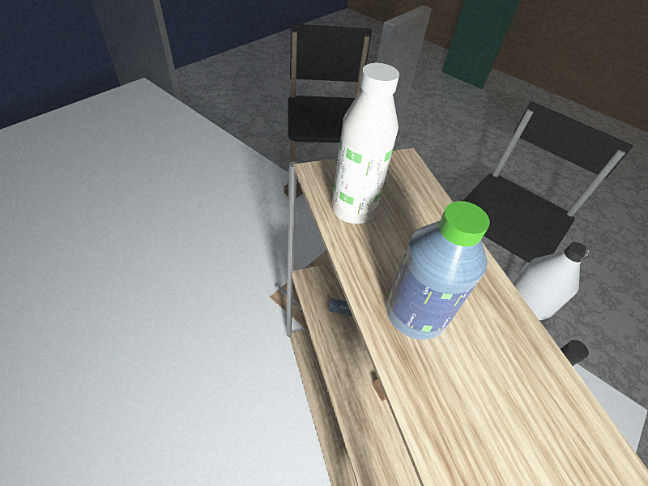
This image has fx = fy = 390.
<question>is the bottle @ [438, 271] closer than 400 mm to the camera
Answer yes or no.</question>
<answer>yes</answer>
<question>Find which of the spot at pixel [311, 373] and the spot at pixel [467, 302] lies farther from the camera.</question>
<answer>the spot at pixel [311, 373]</answer>
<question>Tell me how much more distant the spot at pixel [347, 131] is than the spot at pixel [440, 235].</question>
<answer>about 76 mm</answer>
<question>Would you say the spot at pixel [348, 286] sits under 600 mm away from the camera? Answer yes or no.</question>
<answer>yes</answer>
